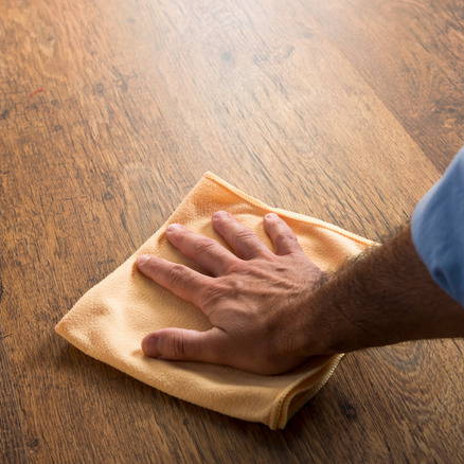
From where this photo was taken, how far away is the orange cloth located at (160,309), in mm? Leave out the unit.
796
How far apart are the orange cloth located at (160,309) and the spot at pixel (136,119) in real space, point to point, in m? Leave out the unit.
0.273
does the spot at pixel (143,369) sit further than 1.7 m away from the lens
no
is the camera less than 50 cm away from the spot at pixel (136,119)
no
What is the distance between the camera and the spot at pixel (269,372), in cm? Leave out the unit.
72.6
